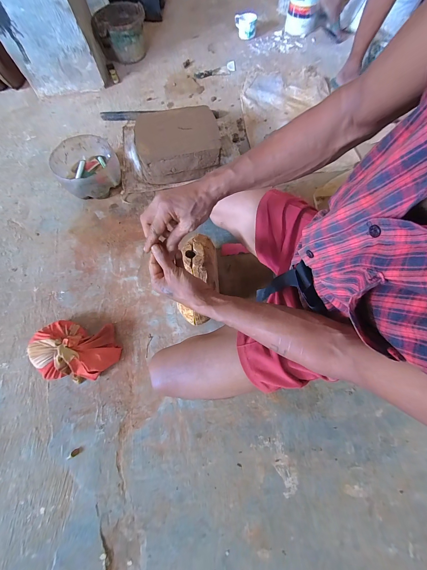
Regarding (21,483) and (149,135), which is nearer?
(21,483)

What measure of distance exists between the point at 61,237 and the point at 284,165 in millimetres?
863

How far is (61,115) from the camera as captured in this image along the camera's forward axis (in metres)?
1.068

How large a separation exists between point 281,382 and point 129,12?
6.080 feet

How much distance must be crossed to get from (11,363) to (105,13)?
1.650 meters

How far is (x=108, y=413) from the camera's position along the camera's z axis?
642 millimetres

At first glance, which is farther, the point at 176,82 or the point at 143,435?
the point at 176,82

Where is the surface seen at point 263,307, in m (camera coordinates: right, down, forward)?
(0.084, 0.038, 0.366)

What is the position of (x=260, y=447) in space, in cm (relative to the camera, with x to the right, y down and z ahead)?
(13.0, 45.0, 60.6)

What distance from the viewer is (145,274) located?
794mm

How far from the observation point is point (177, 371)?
462mm

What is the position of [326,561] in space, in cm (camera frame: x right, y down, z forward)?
(27.6, 67.4, 53.2)

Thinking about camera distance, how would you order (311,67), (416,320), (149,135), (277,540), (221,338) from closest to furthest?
(416,320), (221,338), (277,540), (149,135), (311,67)

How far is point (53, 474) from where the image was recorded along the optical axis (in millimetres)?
589

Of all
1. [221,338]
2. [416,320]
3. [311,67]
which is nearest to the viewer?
[416,320]

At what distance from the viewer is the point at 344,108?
0.978ft

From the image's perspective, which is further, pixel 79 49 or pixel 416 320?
pixel 79 49

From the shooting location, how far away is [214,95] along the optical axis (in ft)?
3.568

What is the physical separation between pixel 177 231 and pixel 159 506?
2.284ft

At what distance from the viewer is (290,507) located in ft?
1.828

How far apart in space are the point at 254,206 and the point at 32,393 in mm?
841

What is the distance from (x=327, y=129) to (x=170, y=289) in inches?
13.48

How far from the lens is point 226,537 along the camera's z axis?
0.542m
